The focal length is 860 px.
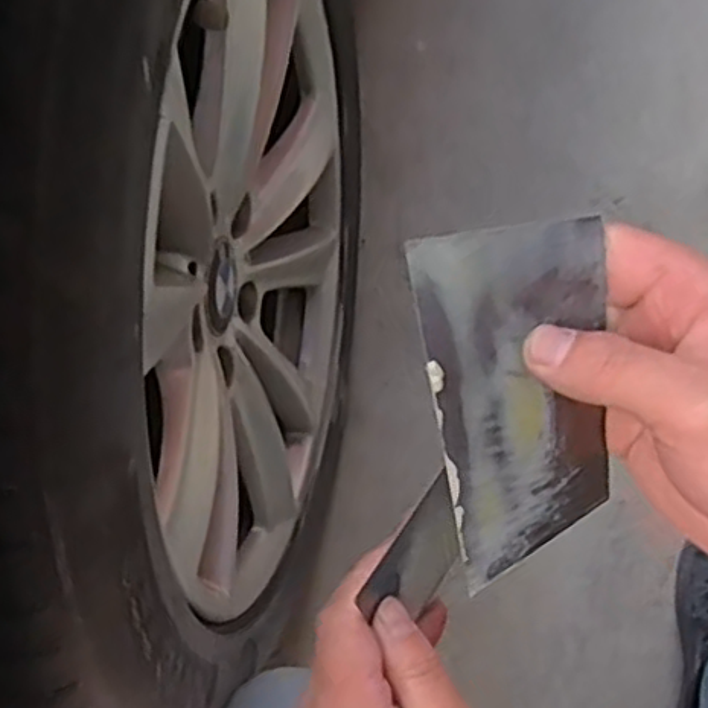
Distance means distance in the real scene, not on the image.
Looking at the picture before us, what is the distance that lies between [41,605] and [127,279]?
0.14 metres

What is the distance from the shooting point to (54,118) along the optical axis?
32.6cm

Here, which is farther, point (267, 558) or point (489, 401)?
point (267, 558)

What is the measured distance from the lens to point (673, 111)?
1.03 metres

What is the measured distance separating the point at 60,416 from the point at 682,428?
0.735ft

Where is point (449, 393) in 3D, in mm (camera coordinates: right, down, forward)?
(31, 14, 277)

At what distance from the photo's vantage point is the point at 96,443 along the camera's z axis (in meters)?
0.35

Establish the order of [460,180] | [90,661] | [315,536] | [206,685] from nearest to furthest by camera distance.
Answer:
1. [90,661]
2. [206,685]
3. [315,536]
4. [460,180]

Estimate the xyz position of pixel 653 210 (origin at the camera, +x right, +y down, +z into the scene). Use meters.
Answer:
(0.335, -0.155, 0.984)

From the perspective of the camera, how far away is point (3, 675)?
1.143 feet

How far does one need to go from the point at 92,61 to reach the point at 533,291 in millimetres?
187

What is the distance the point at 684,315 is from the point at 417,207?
70.5cm

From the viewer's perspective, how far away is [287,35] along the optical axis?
0.62m

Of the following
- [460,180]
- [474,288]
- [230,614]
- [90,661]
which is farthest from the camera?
[460,180]

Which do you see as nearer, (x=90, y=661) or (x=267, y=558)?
(x=90, y=661)

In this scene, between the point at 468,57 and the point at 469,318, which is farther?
the point at 468,57

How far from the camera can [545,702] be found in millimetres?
813

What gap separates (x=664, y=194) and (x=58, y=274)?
32.28 inches

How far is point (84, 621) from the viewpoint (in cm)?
36.6

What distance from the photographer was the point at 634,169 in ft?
3.31

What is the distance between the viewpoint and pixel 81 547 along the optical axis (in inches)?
13.87

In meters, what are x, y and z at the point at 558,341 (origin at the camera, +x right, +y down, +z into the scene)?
(0.067, -0.003, 0.283)

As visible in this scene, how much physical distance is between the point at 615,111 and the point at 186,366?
0.69 m
